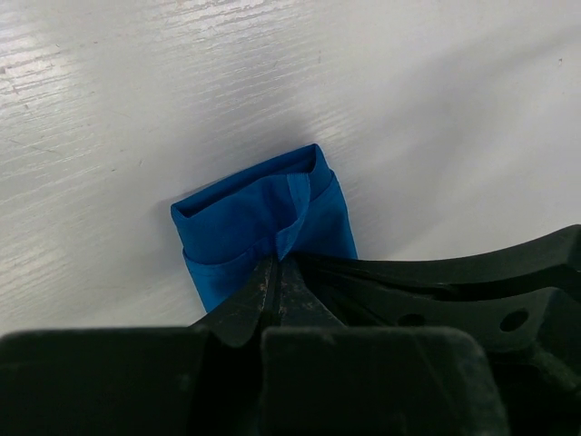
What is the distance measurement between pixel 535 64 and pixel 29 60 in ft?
0.82

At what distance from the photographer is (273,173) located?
0.517 feet

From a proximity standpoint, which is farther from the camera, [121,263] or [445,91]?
[445,91]

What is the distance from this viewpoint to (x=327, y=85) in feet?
0.52

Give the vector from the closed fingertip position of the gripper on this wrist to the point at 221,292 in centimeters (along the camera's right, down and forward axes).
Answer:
(-2.5, 1.3, 0.4)

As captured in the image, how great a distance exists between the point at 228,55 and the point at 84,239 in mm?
92

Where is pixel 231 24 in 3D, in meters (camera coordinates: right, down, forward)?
(-0.023, -0.075, 0.133)

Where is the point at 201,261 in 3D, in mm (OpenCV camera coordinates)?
(-38, 16, 147)

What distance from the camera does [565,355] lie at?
76mm

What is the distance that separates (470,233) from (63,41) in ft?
0.81

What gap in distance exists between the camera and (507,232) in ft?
0.86

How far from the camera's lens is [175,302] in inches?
6.59

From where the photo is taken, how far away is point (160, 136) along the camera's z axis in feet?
0.45

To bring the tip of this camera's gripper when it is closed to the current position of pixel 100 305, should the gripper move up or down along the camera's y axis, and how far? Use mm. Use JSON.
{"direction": "down", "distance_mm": 20}

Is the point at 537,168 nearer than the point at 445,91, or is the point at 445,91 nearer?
the point at 445,91

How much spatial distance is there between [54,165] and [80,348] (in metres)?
0.12

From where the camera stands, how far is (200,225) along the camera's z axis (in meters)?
0.14

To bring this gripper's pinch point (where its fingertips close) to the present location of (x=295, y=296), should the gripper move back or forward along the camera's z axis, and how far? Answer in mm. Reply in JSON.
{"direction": "back", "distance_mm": 54}

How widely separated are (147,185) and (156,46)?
2.03 inches

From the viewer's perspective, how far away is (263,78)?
14.6 cm

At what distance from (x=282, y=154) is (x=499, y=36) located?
13.8cm

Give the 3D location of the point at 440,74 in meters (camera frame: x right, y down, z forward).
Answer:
(0.076, -0.076, 0.182)

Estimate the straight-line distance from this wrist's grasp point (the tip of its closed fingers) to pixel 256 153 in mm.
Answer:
49

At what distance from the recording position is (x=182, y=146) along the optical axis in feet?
0.47

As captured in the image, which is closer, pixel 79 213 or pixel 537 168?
pixel 79 213

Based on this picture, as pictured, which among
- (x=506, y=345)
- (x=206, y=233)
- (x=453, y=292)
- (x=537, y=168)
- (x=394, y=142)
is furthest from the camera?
(x=537, y=168)

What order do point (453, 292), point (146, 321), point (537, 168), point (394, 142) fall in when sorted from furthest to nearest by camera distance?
point (537, 168), point (394, 142), point (146, 321), point (453, 292)
